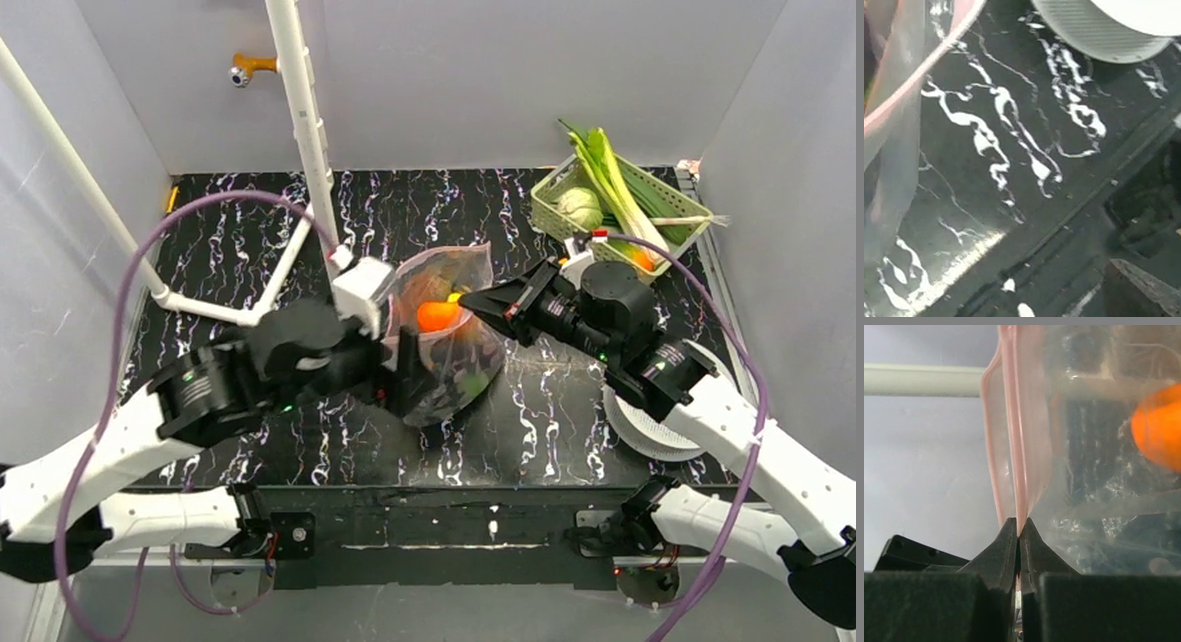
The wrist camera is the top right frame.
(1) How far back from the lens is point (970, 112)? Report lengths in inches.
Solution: 19.7 in.
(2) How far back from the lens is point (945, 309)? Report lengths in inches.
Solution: 17.6 in.
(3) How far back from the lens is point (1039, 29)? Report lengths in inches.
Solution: 21.8 in.
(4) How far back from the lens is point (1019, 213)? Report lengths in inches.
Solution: 19.6 in.
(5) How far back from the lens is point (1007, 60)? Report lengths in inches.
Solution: 20.9 in.
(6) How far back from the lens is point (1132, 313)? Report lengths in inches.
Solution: 4.9 in.
